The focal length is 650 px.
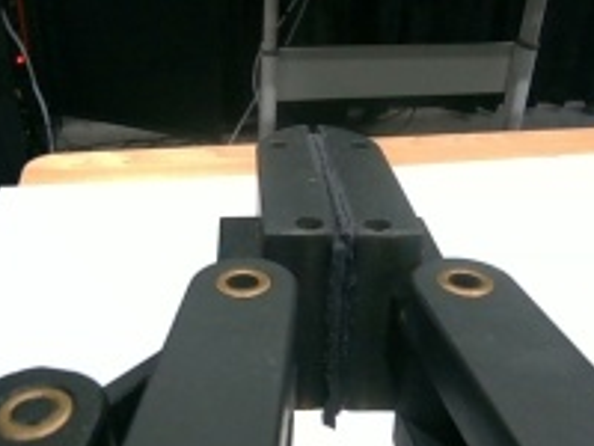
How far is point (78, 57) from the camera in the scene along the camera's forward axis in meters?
1.973

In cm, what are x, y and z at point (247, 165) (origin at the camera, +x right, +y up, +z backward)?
(-3.9, 4.6, -51.1)

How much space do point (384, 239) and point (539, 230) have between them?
356mm

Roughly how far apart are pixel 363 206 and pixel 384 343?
19mm

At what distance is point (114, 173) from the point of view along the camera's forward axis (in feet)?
1.623

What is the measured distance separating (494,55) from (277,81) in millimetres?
638

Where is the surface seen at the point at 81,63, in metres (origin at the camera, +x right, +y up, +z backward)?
(-0.676, 0.499, -1.982)

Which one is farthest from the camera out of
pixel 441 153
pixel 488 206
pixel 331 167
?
pixel 441 153

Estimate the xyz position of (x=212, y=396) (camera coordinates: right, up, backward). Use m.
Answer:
(-0.008, -0.016, -0.061)

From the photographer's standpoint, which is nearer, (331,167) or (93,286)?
(331,167)

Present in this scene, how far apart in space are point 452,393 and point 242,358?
0.022 m

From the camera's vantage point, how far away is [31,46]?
1.934m

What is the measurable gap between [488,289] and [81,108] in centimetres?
214.0

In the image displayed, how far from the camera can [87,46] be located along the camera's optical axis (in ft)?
6.402

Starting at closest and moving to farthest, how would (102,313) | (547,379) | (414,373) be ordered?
(547,379)
(414,373)
(102,313)

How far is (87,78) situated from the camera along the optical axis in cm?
200.4

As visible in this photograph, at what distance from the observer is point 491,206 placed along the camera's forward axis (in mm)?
440

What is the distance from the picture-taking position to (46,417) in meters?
0.059

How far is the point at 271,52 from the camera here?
5.857ft

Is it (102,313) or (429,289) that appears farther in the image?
(102,313)

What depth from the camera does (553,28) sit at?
7.770ft

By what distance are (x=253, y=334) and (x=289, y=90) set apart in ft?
6.146
